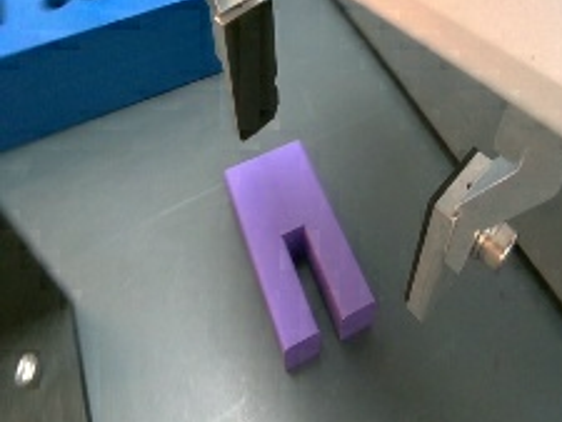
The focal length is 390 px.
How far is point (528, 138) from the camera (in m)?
0.09
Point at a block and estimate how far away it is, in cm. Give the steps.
Pixel: (285, 215)
Edges: (255, 269), (344, 236)
Size in the image = √((344 − 255)² + (269 − 236)²) = 95 px
True size ≈ 5.2 cm
Depth = focal length × true size ÷ size in the image = 390 × 5.2 ÷ 95 = 21.3 cm
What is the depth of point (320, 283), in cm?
22.0
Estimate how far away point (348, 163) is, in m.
0.27
